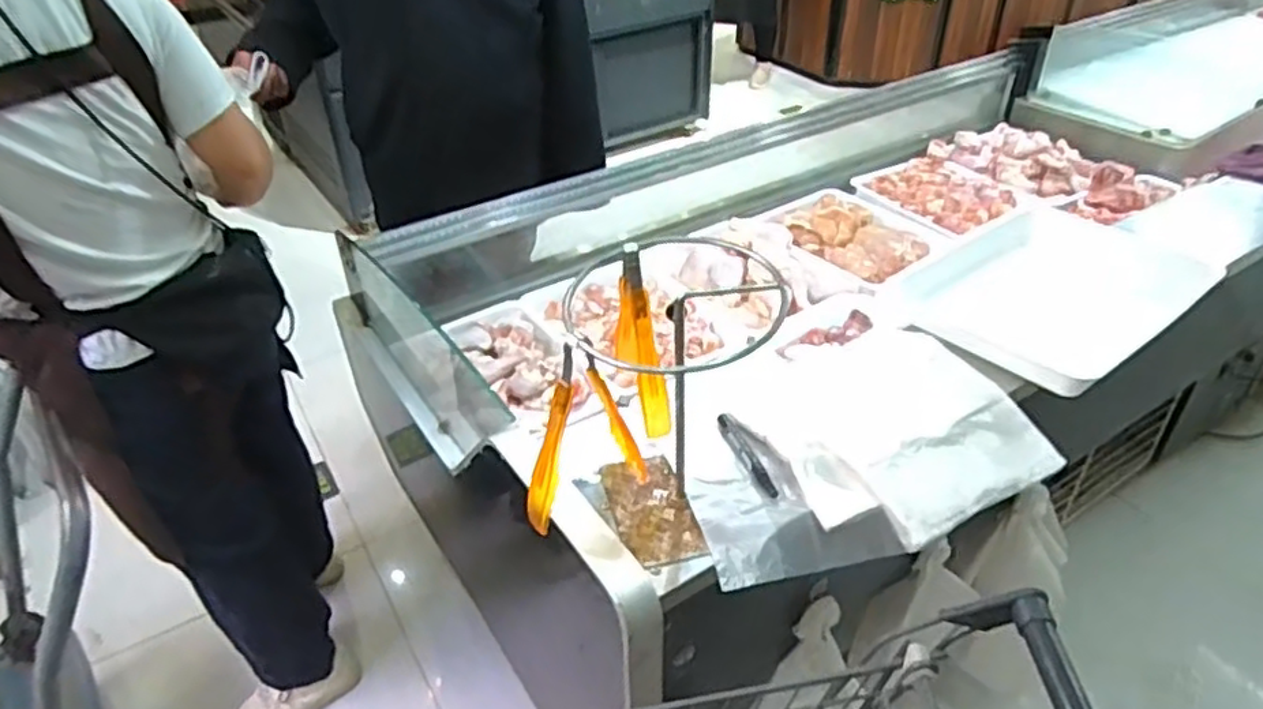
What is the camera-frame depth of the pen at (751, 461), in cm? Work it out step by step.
Edges: (720, 414), (777, 498)
Real size across the view ≈ 11.5 cm
Apparent size = √((777 − 720)² + (498 − 414)²) = 102 px
Focal length ≈ 810 px
Depth = focal length × real size ÷ apparent size = 810 × 11.5 ÷ 102 = 91.3 cm
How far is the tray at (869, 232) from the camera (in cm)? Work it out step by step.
Edges: (767, 217), (949, 240)
Real size across the view ≈ 41.2 cm
Apparent size = √((949 − 767)² + (240 − 217)²) = 183 px
Depth = focal length × real size ÷ apparent size = 810 × 41.2 ÷ 183 = 182.4 cm
